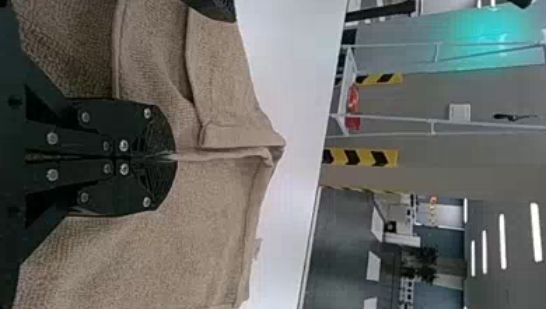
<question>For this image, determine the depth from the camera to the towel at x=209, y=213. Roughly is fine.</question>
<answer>0.3 meters.</answer>
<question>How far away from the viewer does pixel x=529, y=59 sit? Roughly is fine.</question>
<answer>1.9 meters.</answer>
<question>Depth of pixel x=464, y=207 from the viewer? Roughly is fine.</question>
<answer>12.4 meters.</answer>
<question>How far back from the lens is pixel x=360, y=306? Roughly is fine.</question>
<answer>5.4 meters.</answer>
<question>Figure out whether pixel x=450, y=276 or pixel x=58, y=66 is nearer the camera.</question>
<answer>Pixel x=58, y=66.</answer>
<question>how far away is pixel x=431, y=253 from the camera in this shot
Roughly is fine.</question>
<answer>12.8 meters.</answer>
